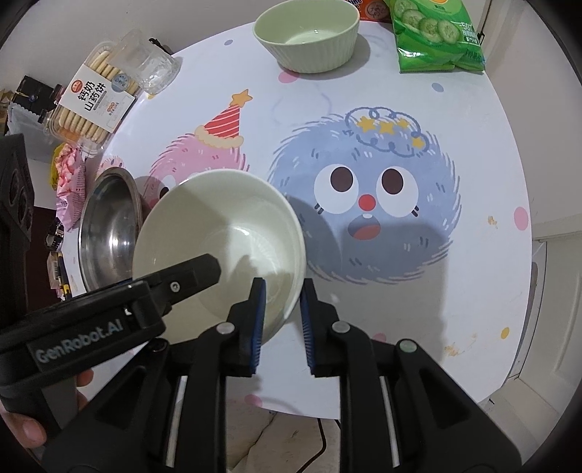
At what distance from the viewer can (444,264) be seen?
15.1 centimetres

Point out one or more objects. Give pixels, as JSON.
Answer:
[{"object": "glass", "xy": [153, 69]}, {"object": "pink snack bag", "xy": [69, 178]}, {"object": "biscuit box", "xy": [95, 102]}]

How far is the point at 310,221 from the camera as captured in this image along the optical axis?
19.0 centimetres

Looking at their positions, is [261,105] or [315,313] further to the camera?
[261,105]

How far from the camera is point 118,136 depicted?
308 mm

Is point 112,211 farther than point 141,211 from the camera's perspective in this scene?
Yes

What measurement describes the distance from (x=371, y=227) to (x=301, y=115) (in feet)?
0.420

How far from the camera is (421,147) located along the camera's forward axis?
0.165 meters

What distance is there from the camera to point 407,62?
0.158 m

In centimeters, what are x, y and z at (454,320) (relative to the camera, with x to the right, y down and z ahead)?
(15.3, 8.2, 14.1)

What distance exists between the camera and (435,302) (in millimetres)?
150

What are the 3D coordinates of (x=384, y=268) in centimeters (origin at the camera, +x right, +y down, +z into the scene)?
(8.4, 3.3, 16.8)

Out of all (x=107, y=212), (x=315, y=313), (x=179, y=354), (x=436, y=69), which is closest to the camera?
(x=179, y=354)

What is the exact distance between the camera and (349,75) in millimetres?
192

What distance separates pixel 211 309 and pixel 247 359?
10.3 centimetres

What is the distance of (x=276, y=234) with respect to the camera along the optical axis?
151 mm

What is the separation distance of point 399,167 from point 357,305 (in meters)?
0.123

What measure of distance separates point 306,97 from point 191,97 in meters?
0.167
